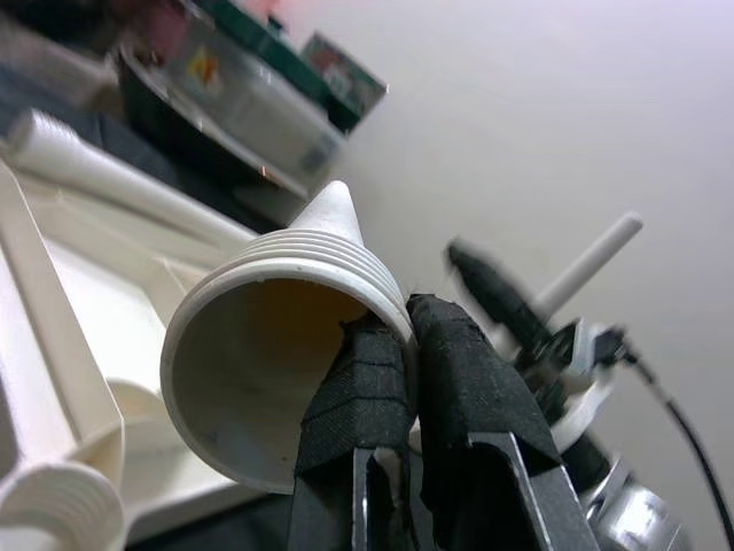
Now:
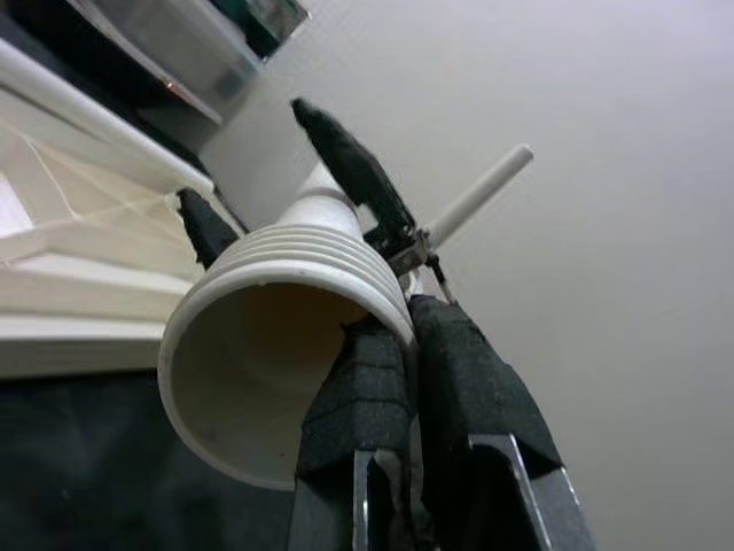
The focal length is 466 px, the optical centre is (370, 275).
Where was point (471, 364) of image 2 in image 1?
on the gripper
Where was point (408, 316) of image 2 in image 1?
on the gripper
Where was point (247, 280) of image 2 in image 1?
on the gripper
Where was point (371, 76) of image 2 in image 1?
[449, 143]
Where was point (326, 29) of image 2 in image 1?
[403, 101]
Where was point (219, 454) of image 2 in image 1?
on the gripper
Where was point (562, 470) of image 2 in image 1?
on the gripper
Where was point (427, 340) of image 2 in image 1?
on the gripper
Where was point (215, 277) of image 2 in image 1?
on the gripper
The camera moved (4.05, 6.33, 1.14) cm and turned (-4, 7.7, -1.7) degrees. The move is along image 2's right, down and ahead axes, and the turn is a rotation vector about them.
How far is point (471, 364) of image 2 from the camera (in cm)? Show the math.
In image 1: it moves with the camera, so can't triangulate
Estimated depth ≈ 7.1 cm
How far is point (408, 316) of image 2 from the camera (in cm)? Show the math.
In image 1: it moves with the camera, so can't triangulate
Estimated depth ≈ 9.2 cm
